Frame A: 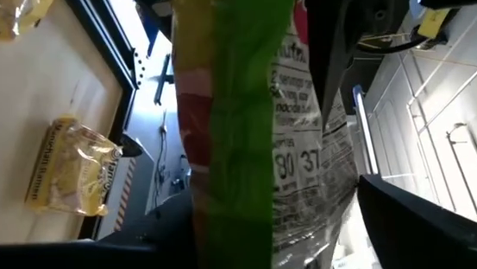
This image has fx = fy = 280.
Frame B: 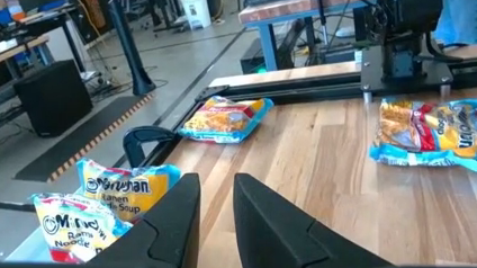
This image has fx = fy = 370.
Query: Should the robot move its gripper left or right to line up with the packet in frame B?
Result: Right.
